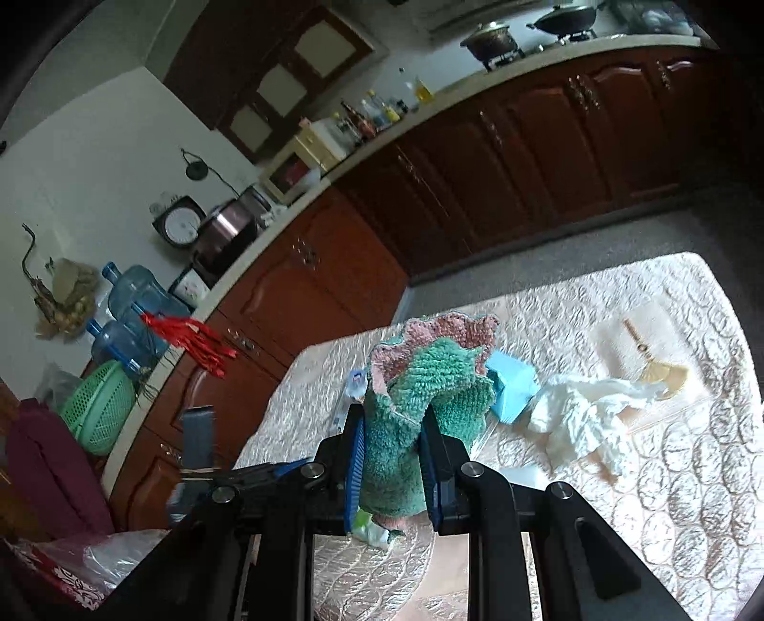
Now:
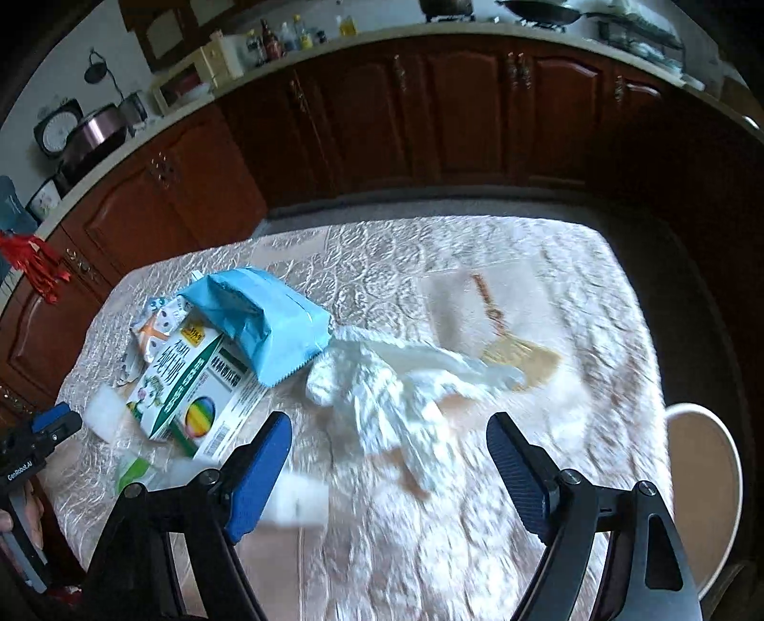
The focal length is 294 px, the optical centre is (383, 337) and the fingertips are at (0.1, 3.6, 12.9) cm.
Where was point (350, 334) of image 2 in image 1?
[559, 379]
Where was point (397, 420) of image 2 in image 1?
[597, 431]
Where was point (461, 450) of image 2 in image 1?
[635, 445]
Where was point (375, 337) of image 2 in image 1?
[574, 378]
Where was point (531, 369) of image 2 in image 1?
[671, 382]
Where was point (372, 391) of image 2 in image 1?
[579, 415]
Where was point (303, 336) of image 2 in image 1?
[522, 386]
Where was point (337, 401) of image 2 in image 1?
[554, 427]
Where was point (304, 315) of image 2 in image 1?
[522, 372]
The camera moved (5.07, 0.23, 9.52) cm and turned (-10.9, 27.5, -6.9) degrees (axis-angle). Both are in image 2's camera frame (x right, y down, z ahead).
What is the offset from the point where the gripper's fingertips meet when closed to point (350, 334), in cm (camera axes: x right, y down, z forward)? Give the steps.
Match in image 1: (559, 379)
Lens distortion: too large to triangulate
Depth by eye ≈ 20.0 cm
Right of the camera = (x - centre x) × depth / focal length = (350 - 383) × 20.0 / 294 = -2.2 cm
Down from the camera = (y - centre y) × depth / focal length = (334 - 337) × 20.0 / 294 = -0.2 cm
Offset = (right, down, depth) - fingertips = (-2.2, -0.2, 20.0) - (0.1, 3.6, 12.9) = (-2.3, -3.8, 7.1) cm
If I closed now, would that point be between the fingertips? no
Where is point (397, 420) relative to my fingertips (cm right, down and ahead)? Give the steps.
Match in image 1: (597, 431)
Lens distortion: too large to triangulate
Depth by eye ≈ 16.9 cm
Right of the camera = (x - centre x) × depth / focal length = (397 - 383) × 16.9 / 294 = 0.8 cm
Down from the camera = (y - centre y) × depth / focal length = (420 - 337) × 16.9 / 294 = 4.8 cm
Offset = (right, down, depth) - fingertips = (0.8, 4.8, 16.9) - (0.1, 3.6, 12.9) = (0.7, 1.2, 4.0) cm
If I closed now, would that point be between the fingertips? no
